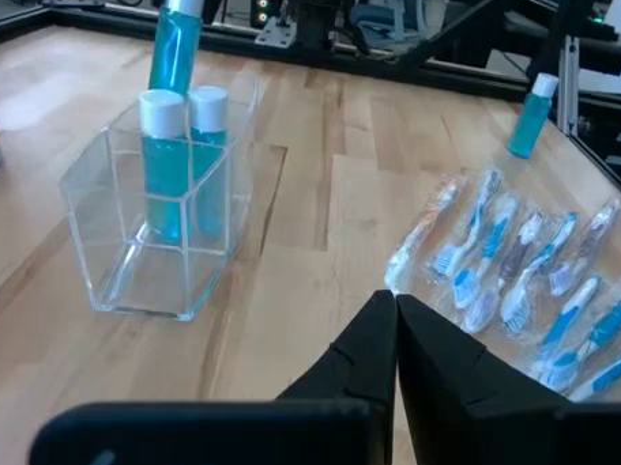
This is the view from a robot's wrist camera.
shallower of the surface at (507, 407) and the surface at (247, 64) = The surface at (507, 407)
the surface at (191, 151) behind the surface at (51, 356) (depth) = 0.048 m
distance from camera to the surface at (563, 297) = 0.301 m
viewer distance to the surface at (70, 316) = 0.250 m
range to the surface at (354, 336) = 0.079 m
